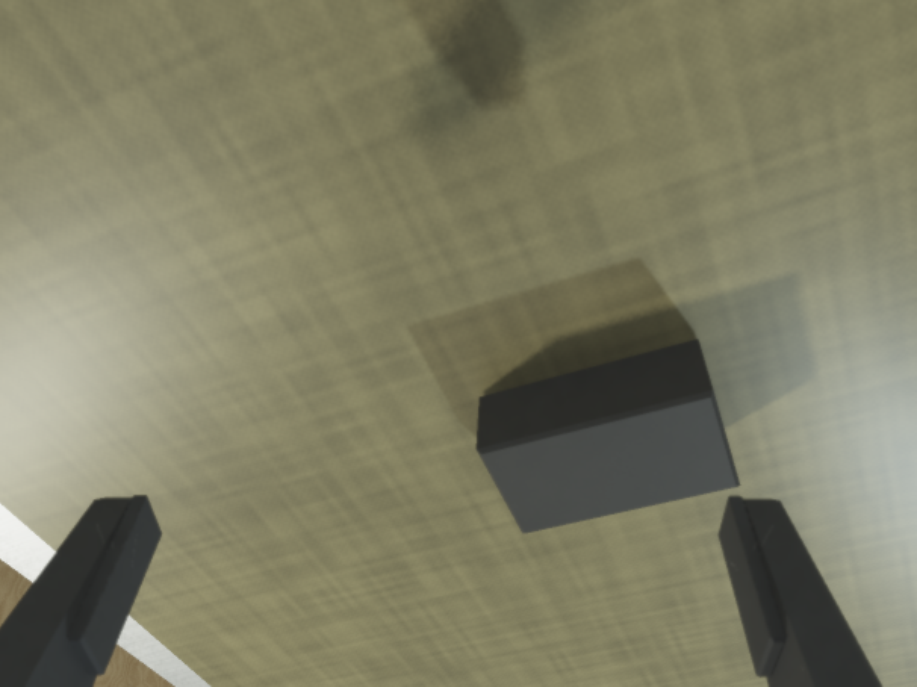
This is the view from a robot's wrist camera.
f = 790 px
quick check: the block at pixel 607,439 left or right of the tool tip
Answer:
Right, that's it.
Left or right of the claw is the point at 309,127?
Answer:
My answer: left.
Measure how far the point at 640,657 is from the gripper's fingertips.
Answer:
It's 149 mm.
